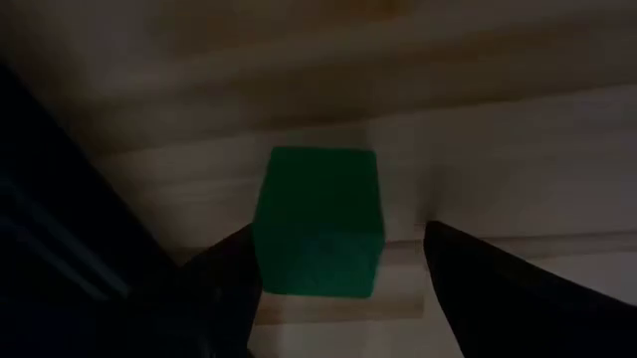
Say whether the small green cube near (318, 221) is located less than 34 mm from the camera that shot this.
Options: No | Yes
No
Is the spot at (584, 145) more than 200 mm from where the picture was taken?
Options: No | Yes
No
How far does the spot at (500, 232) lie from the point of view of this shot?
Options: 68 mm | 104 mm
104 mm
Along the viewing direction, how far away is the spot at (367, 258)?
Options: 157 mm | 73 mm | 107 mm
73 mm
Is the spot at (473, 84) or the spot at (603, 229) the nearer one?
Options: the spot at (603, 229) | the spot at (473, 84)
the spot at (473, 84)
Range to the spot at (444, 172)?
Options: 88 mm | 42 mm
88 mm
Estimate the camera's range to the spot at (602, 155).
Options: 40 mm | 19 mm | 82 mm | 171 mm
82 mm
